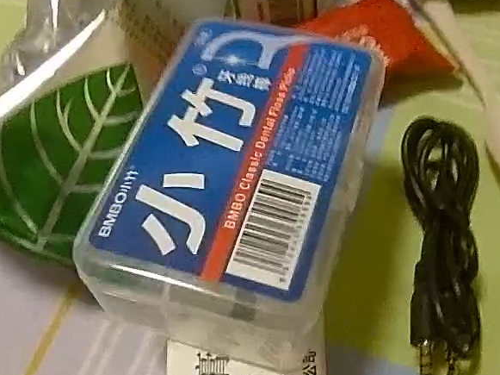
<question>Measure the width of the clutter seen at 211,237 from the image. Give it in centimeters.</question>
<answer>About 5.3 cm</answer>
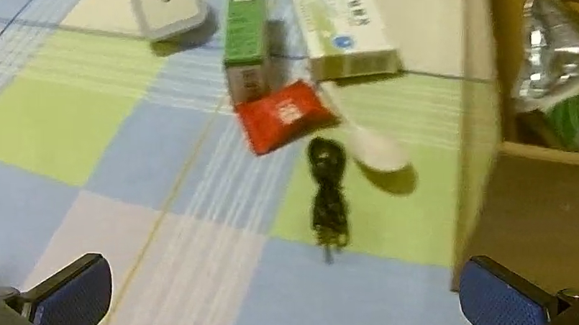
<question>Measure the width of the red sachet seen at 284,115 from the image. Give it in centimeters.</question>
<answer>About 3.7 cm</answer>
